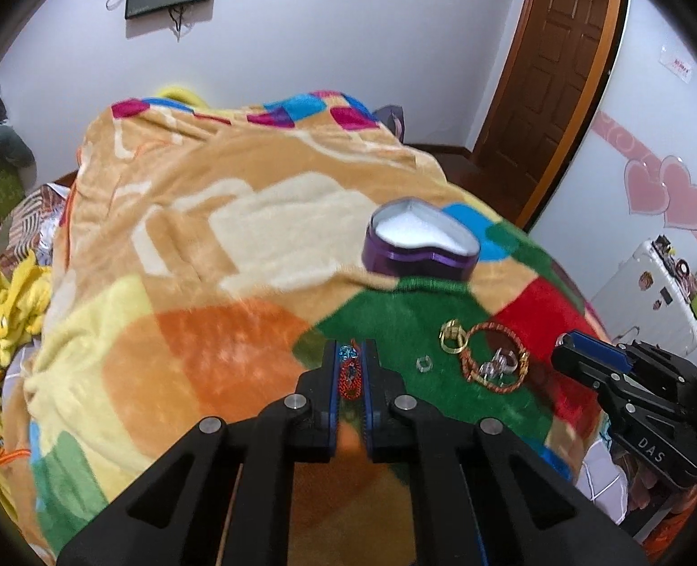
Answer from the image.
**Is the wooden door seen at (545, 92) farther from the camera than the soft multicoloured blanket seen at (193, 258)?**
Yep.

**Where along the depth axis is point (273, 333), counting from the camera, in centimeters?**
Estimated at 18 cm.

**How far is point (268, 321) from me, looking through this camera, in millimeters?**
Roughly 182 mm.

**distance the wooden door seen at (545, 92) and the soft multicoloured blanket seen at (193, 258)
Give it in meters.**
About 2.05 m, straight-line.

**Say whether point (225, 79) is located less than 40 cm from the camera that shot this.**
Nope.

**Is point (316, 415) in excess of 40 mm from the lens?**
Yep.

